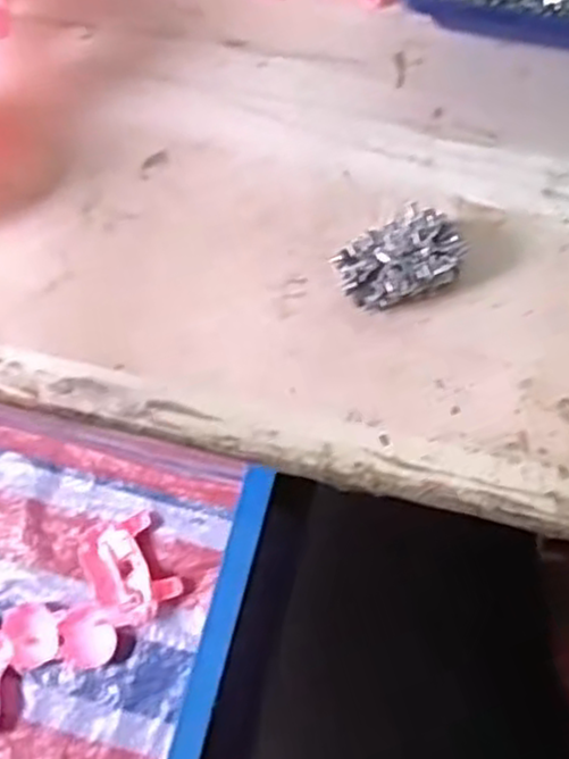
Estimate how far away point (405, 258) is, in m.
0.35
